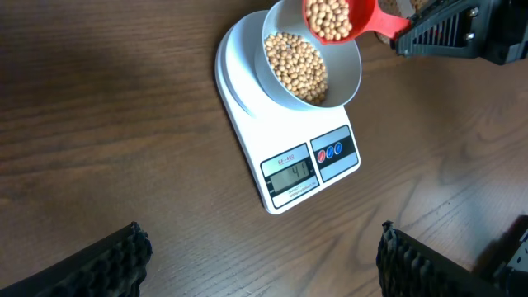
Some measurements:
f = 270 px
Estimate the gripper-frame move that brings the fingertips to the bowl at (x=285, y=20).
A: right 2.1 centimetres; up 7.0 centimetres; forward 25.6 centimetres B: right 2.1 centimetres; down 7.0 centimetres; forward 25.6 centimetres C: left 2.1 centimetres; down 7.0 centimetres; forward 25.6 centimetres D: left 2.1 centimetres; up 7.0 centimetres; forward 25.6 centimetres

A

Estimate the gripper-frame move that brings the fingertips to the scoop at (x=369, y=19).
A: right 9.2 centimetres; down 7.1 centimetres; forward 19.3 centimetres B: right 9.2 centimetres; up 7.1 centimetres; forward 19.3 centimetres C: left 9.2 centimetres; up 7.1 centimetres; forward 19.3 centimetres D: left 9.2 centimetres; down 7.1 centimetres; forward 19.3 centimetres

B

What's the remaining forward stroke to the scale at (x=299, y=148)?
A: 39.2 centimetres B: 21.4 centimetres C: 11.7 centimetres

B

What's the sideways correction so the jaws line up with the scale at (x=299, y=148)?
A: left 4.0 centimetres B: right 4.0 centimetres

B

What distance is the display at (x=295, y=172) from the robot's fingertips?
A: 35.7 centimetres B: 94.1 centimetres C: 22.0 centimetres D: 57.9 centimetres

C

